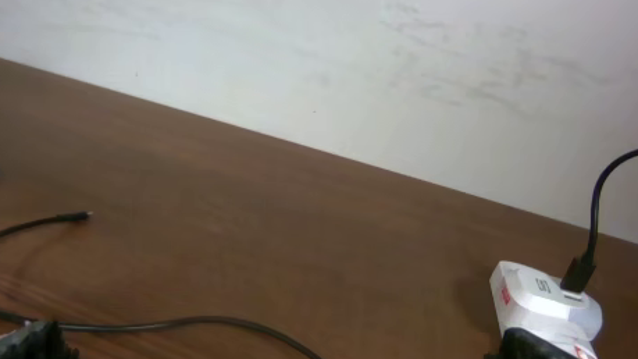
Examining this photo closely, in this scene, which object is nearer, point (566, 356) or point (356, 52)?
point (566, 356)

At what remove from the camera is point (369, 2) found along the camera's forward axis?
546mm

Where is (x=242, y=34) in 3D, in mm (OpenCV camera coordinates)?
(-101, -191, 587)

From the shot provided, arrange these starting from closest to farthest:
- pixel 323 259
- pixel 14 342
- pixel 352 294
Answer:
pixel 14 342 < pixel 352 294 < pixel 323 259

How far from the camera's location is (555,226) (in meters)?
0.61

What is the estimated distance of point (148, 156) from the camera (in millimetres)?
505

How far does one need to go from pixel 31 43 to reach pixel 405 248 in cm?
61.1

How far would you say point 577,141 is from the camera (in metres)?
0.57

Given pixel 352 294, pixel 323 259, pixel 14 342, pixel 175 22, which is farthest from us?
pixel 175 22

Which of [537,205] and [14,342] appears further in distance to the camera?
[537,205]

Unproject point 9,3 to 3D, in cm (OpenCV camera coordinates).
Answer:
(-45.2, -25.7, 61.9)

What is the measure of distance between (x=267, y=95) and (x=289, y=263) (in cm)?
29.2

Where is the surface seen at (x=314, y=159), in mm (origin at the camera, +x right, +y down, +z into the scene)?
(-7, -27, 611)

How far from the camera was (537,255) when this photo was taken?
0.53 meters

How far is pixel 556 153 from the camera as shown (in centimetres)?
58.5

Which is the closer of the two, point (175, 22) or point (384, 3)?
point (384, 3)

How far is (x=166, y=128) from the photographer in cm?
58.4

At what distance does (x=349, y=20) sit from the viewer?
0.56 metres

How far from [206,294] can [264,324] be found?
5.2 centimetres

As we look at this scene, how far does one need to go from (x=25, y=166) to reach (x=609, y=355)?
0.57 m

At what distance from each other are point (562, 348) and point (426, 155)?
1.035 ft

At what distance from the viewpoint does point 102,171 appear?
1.492 feet

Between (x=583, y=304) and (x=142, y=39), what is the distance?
0.59 m
